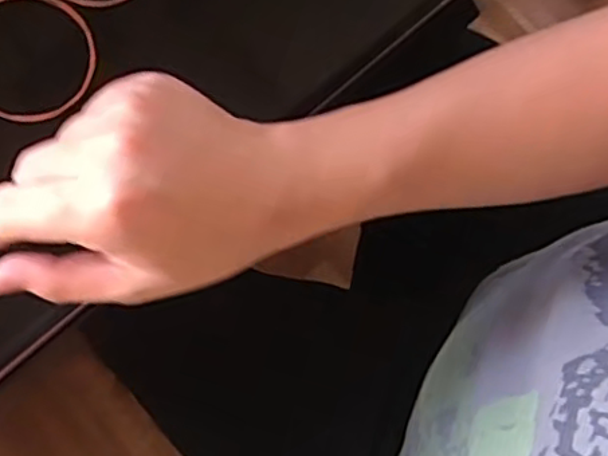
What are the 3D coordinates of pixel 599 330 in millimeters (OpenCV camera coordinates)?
(133, 47, 358)

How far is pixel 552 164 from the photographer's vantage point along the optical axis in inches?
14.35

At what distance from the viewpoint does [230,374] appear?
0.623m

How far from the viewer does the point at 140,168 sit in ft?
0.865

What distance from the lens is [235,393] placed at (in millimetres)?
622

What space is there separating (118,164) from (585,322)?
0.237 m

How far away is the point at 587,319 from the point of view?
372 mm

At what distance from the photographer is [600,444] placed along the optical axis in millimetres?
274

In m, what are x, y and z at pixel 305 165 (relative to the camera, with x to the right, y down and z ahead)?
(0.000, -0.025, 0.307)

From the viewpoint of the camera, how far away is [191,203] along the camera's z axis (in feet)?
0.900

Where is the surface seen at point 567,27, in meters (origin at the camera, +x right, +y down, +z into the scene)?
(0.117, -0.090, 0.354)

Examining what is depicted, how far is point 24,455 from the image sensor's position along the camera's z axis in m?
1.008

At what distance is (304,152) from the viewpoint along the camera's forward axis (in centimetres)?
30.9
